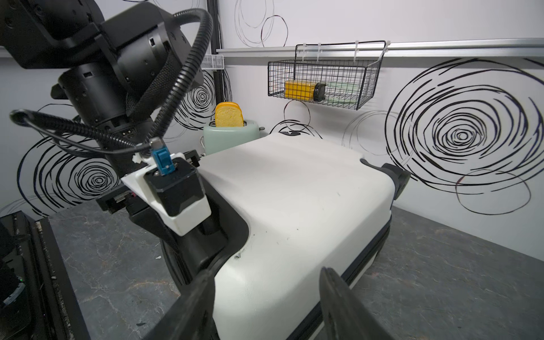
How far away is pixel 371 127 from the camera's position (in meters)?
0.601

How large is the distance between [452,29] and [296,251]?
0.584 meters

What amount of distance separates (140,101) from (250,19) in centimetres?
73.2

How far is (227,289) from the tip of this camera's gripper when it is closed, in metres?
0.092

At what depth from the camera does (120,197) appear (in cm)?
18.5

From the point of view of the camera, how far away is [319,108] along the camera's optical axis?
2.261ft

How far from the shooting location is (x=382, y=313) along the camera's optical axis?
346mm

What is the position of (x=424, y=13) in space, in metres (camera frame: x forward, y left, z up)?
(0.445, -0.369, 0.340)

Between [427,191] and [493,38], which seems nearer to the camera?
[493,38]

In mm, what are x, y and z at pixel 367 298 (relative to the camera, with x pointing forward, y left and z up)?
(368, -195, -234)

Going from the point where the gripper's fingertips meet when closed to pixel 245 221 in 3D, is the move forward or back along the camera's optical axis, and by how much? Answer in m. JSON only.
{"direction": "forward", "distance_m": 0.106}

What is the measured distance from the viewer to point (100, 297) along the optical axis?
0.357 m

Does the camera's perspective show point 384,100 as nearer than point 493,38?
No

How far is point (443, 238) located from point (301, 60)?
63.0 centimetres

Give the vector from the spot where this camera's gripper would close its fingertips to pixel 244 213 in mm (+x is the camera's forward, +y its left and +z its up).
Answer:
(118, 25, 4)

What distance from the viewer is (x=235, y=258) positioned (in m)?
0.177

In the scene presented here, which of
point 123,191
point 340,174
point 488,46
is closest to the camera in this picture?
point 123,191

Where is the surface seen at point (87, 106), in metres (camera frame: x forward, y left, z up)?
(0.183, 0.173, 0.056)

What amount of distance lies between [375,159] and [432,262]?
0.294 meters

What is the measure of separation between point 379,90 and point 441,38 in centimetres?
15.4

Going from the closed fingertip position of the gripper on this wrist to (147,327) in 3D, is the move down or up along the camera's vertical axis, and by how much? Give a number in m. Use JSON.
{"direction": "down", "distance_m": 0.197}

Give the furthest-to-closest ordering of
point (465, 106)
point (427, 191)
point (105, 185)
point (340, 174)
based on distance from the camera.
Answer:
point (105, 185) > point (427, 191) > point (465, 106) > point (340, 174)

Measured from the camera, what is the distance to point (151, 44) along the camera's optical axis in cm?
17.8

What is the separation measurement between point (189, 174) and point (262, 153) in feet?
0.703

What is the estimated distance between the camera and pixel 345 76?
57.5 cm

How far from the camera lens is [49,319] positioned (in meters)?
0.329

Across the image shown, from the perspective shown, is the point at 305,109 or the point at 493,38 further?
the point at 305,109
